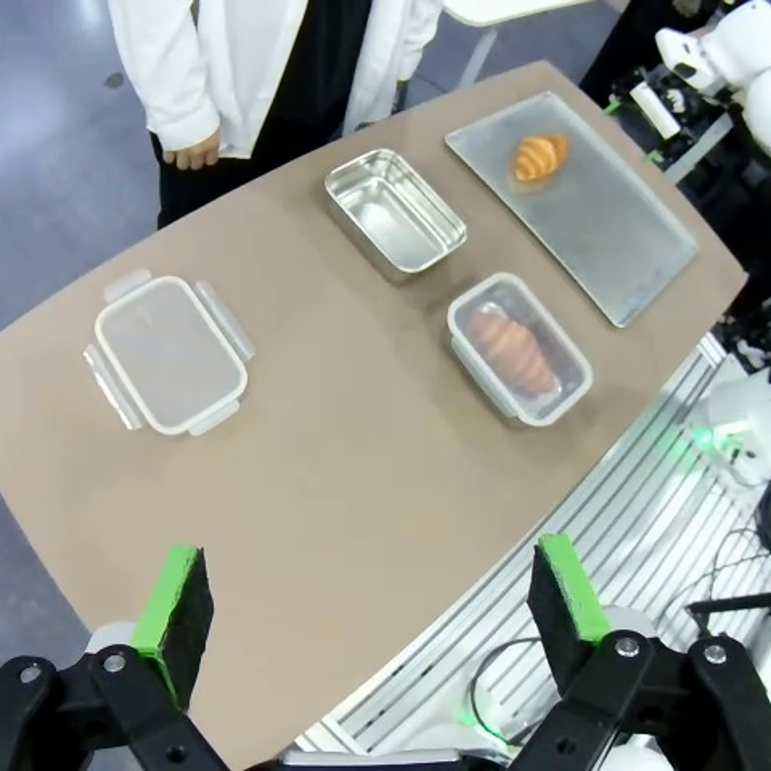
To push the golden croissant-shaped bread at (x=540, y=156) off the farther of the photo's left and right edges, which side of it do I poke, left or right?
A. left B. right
B.
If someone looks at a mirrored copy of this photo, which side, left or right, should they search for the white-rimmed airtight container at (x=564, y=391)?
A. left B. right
A.
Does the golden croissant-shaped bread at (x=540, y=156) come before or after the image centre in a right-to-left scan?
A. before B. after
A.
